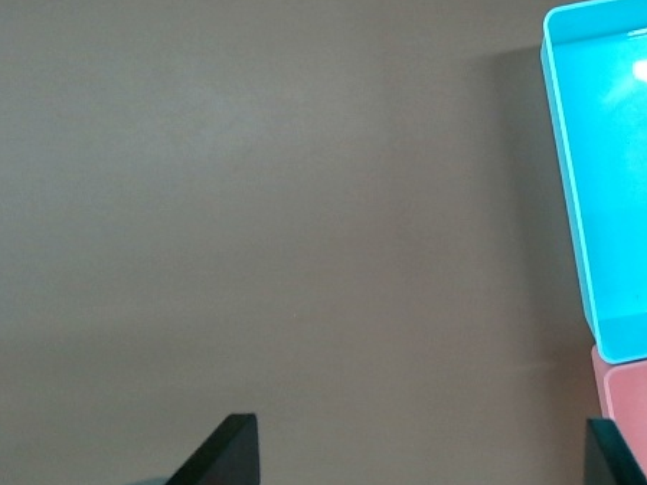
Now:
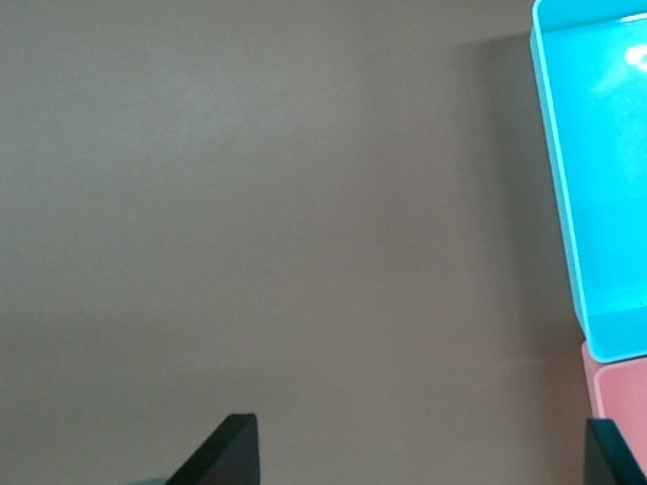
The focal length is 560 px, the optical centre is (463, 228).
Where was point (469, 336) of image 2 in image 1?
[481, 339]
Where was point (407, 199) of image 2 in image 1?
[421, 206]
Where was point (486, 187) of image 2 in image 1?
[498, 195]
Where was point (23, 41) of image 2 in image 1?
[59, 55]
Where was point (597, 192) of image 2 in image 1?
[606, 199]
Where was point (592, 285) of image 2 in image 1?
[602, 290]
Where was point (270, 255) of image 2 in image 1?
[289, 260]
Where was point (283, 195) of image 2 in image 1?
[302, 201]
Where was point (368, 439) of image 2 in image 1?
[382, 441]
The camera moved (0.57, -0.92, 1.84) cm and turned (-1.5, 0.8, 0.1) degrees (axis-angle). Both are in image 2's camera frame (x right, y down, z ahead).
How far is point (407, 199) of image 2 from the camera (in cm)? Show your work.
Match in image 1: (421, 206)
Lens distortion: small
Corrected for the turn = (421, 206) rotated by (1.5, -0.8, -0.1) degrees = (413, 191)
Disparity in y = 191 - 199 = -8 px, too small to triangulate
Estimated depth ≈ 57.4 cm
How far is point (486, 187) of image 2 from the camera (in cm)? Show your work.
Match in image 1: (498, 195)
Lens distortion: small
Corrected for the turn = (498, 195) rotated by (1.5, -0.8, -0.1) degrees = (490, 180)
Disparity in y = 180 - 187 = -7 px, too small to triangulate
Estimated depth ≈ 57.3 cm
